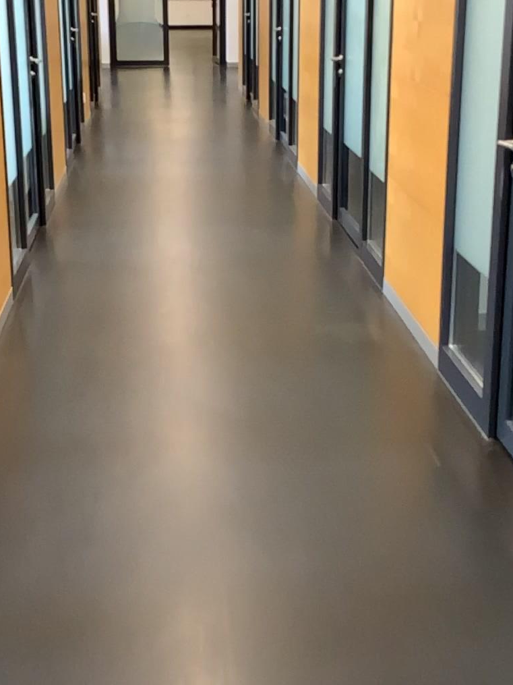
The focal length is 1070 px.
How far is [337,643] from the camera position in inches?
103

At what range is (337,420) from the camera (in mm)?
3824

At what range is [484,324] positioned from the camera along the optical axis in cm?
356

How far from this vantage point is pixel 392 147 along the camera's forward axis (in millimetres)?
4680

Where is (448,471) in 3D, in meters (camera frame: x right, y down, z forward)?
(0.61, 0.40, 3.45)

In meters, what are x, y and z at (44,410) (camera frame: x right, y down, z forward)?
(-0.76, 0.24, 3.87)

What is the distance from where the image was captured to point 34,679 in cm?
248

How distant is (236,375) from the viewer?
422cm

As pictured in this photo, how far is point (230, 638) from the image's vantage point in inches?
103

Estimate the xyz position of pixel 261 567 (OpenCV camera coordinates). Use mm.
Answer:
(13, 594, 2925)

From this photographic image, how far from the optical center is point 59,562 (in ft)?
9.63

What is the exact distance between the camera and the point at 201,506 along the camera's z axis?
10.6ft
